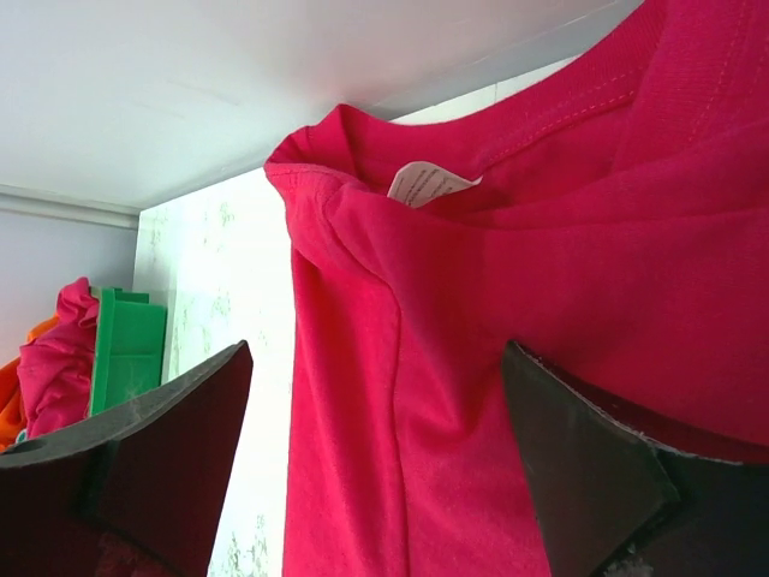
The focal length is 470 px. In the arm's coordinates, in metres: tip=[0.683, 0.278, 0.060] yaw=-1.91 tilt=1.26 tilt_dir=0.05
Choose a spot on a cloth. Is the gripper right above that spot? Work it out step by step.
Cloth: at (607, 245)
Spot straight below the gripper: (413, 357)
Offset right in the picture ~ 0.064 m
Offset up in the picture ~ 0.026 m
Picture right, in the arm's axes = (cos(yaw), sin(yaw)) = (cos(-1.91), sin(-1.91)) = (-0.333, -0.943)
Picture up, in the arm's axes = (-sin(yaw), cos(yaw)) = (0.943, -0.333)
Move = offset right * picture right + offset up * picture up = 0.064 * (-0.333, -0.943) + 0.026 * (0.943, -0.333) = (0.003, -0.069) m
New position = tip + move = (0.683, 0.278) + (0.003, -0.069) = (0.686, 0.209) m
Length of the move = sqrt(0.003**2 + (-0.069)**2) = 0.069 m
Lined up (within 0.02 m)? 0.069 >= 0.02, so no
